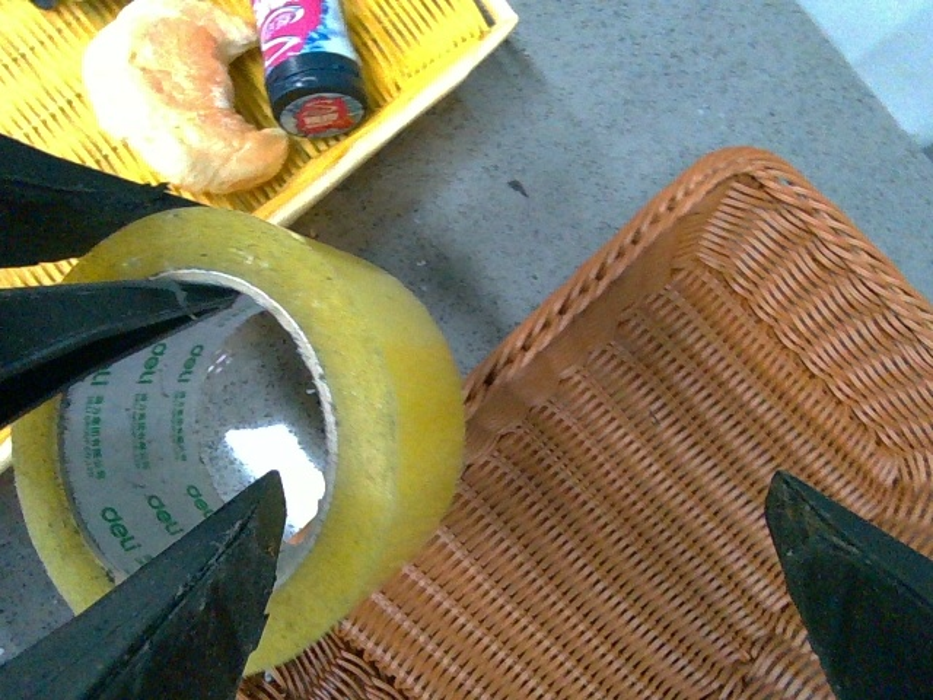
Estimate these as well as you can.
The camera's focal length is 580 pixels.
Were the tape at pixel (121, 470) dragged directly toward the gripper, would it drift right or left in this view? Right
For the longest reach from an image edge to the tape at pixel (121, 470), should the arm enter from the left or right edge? Right
